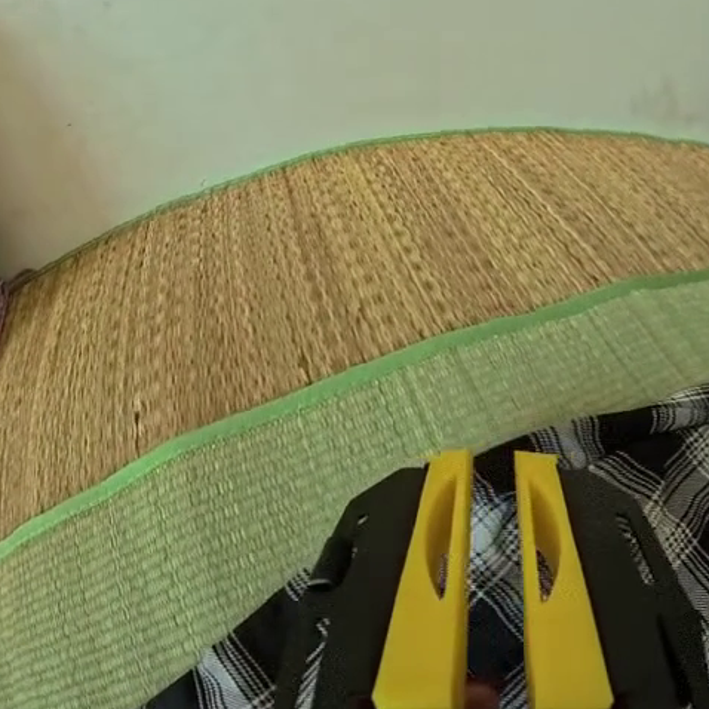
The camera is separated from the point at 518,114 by 50.5 cm.
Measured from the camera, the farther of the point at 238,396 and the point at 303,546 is the point at 238,396.
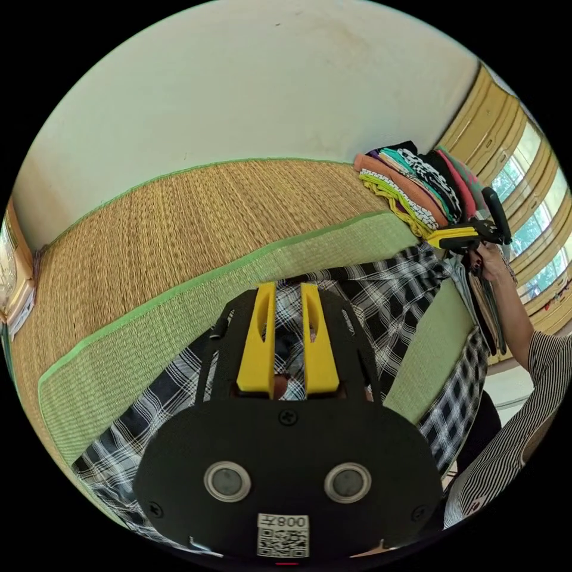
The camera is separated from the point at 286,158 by 44.4 cm.
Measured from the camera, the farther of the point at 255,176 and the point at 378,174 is the point at 378,174.
